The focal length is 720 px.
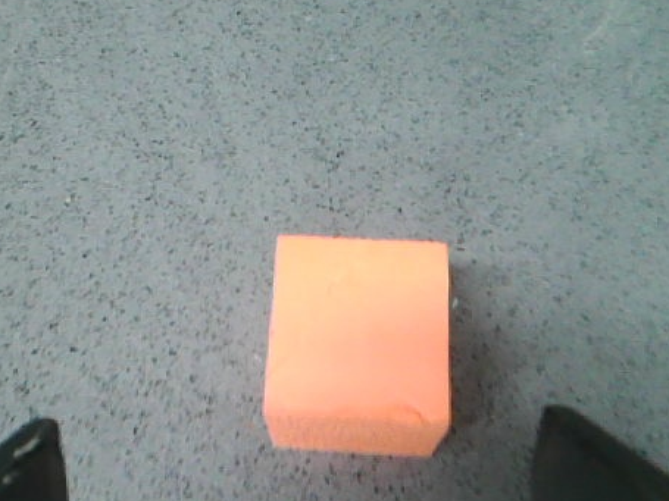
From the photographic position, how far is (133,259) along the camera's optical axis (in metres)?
0.312

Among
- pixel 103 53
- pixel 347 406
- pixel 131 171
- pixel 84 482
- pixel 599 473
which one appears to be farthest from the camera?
pixel 103 53

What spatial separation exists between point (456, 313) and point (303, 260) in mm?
86

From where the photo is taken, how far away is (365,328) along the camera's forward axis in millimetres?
237

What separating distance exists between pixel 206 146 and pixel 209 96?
0.029m

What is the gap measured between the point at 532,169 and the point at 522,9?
9.4cm

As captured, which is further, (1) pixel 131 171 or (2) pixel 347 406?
(1) pixel 131 171

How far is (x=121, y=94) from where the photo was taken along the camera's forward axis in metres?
0.350

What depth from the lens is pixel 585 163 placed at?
0.336 meters

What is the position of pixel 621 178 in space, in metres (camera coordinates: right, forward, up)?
(0.127, 0.333, 0.032)

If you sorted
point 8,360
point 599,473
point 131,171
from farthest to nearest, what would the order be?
point 131,171 > point 8,360 > point 599,473

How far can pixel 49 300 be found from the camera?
0.303 metres

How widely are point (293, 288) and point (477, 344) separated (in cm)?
9.5

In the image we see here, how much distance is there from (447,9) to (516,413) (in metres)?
0.206

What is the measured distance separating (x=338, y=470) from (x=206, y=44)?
0.715 ft

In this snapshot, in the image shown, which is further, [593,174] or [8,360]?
[593,174]

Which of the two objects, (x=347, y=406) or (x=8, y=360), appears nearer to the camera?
(x=347, y=406)

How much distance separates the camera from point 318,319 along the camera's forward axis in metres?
0.238

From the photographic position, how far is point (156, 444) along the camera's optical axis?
27.8 centimetres

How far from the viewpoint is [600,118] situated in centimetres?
34.7

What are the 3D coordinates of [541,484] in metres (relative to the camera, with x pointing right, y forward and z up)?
(0.032, 0.112, -0.036)

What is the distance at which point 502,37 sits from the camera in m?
0.368

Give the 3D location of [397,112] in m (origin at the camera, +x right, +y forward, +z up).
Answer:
(0.030, 0.348, 0.065)
